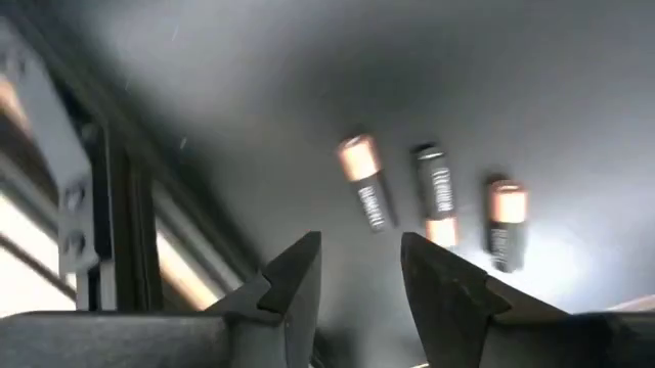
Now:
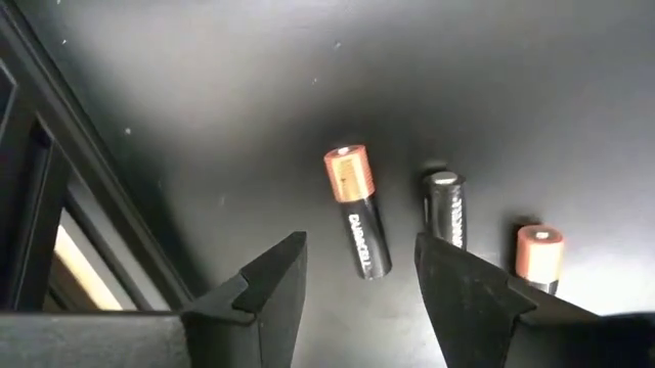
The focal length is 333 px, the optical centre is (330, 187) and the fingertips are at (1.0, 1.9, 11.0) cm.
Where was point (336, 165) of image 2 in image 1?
[348, 151]
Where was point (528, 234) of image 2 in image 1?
[498, 188]
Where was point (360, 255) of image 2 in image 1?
[373, 215]
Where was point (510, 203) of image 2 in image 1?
[483, 163]
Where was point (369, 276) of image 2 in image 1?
[382, 231]
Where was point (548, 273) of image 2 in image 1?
[517, 217]
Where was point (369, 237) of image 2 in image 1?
[379, 203]
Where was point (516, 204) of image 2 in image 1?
[487, 163]
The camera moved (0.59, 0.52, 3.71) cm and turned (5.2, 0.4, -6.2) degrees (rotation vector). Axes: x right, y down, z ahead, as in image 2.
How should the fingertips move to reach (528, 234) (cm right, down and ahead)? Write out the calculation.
Match in image 1: (498, 188)
Lens distortion: small
Without the rotation = (498, 188) rotated by (-5.2, -0.4, 6.2) degrees = (494, 236)
Disparity in x = 494 − 528 = -34 px
Pixels from centre = 494 − 330 = 164 px
Depth = (focal length × move right − pixels from centre × move ahead) / disparity = (333 × 0.59 − 164 × 3.71) / (-34) = (196.47 − 608.44) / (-34) = -411.97 / (-34) = 12.1 cm
Right of the camera = (x − centre x) × depth / focal length = (528 − 330) × 12.1 / 333 = 7.2 cm
Down from the camera = (y − centre y) × depth / focal length = (234 − 187) × 12.1 / 333 = 1.7 cm
Offset = (right, down, depth) − fingertips = (7.2, 1.7, 12.1) − (1.0, 1.9, 11.0) = (6.2, -0.2, 1.1) cm
Between the fingers? no
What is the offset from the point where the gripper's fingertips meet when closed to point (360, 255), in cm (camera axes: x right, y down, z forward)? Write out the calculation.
Match in image 1: (373, 215)
Lens distortion: small
Without the rotation = (373, 215) rotated by (-5.2, -0.4, 6.2) degrees = (366, 250)
Disparity in x = 366 − 360 = 6 px, too small to triangulate
Depth ≈ 12.7 cm
Right of the camera = (x − centre x) × depth / focal length = (360 − 330) × 12.7 / 333 = 1.1 cm
Down from the camera = (y − centre y) × depth / focal length = (255 − 187) × 12.7 / 333 = 2.6 cm
Offset = (right, down, depth) − fingertips = (1.1, 2.6, 12.7) − (1.0, 1.9, 11.0) = (0.1, 0.7, 1.7) cm
Between the fingers? maybe
